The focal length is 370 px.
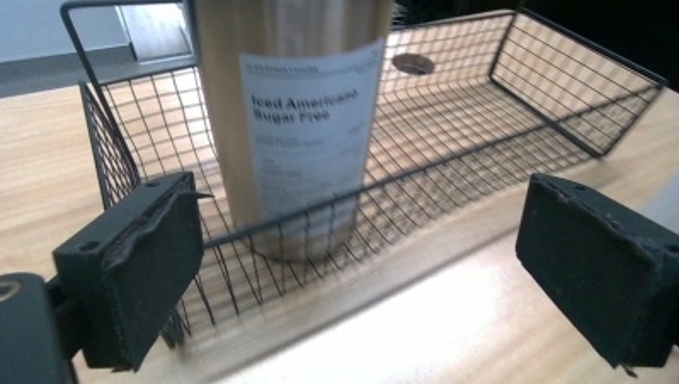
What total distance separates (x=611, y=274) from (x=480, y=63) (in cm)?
37.3

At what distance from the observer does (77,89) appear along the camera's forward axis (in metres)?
0.343

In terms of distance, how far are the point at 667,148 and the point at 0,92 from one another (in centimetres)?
187.0

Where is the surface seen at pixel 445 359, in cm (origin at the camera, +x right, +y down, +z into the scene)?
(5.8, 9.1, 20.0)

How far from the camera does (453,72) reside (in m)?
0.411

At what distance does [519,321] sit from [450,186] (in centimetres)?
11.1

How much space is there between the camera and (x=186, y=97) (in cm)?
34.7

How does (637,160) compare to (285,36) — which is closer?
(285,36)

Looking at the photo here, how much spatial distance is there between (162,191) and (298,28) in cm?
7.5

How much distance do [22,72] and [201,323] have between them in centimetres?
173.3

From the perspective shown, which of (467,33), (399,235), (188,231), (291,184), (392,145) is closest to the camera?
(188,231)

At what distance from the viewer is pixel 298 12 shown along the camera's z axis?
0.122 meters

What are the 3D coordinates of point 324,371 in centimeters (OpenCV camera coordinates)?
(-0.8, 9.4, 19.1)

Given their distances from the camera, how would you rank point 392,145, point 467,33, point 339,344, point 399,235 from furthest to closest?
point 467,33, point 392,145, point 399,235, point 339,344

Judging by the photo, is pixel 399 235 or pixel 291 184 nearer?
pixel 291 184

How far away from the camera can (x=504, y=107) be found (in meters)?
0.371

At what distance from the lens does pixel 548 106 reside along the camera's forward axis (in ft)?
1.245

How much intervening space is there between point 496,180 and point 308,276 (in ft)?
0.565

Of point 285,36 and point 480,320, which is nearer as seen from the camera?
point 285,36

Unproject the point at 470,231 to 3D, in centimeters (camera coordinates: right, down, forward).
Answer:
(9.2, 2.8, 26.0)

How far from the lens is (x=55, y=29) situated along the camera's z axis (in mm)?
1386

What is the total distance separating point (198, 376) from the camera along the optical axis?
0.607ft

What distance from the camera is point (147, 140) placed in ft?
0.991
